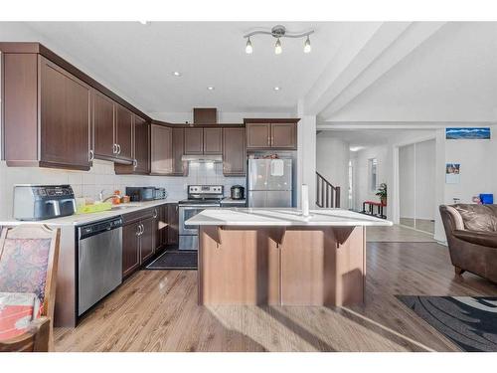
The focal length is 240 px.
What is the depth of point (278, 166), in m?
4.332
